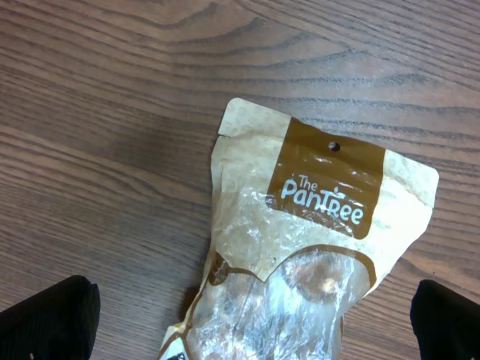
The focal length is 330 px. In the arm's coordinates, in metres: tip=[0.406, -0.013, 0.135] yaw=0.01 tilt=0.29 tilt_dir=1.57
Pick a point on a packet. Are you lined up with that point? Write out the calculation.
Packet: at (324, 199)
Spot straight below the gripper: (247, 203)
Gap right in the image ≈ 0.048 m
Gap up in the image ≈ 0.004 m
Image right, in the arm's axes = (cos(yaw), sin(yaw)) = (cos(0.01), sin(0.01)) = (1.000, 0.010)
Image up, in the arm's axes = (-sin(yaw), cos(yaw)) = (-0.010, 1.000)
Move = gap right · image right + gap up · image up = 0.048 · (1.000, 0.010) + 0.004 · (-0.010, 1.000) = (0.048, 0.004) m
Goal = tip + move = (0.406, -0.013) + (0.048, 0.004) = (0.454, -0.009) m
Distance to move = √(0.048² + 0.004²) = 0.048 m
Lined up (within 0.02 m)? 0.048 ≥ 0.02, so no
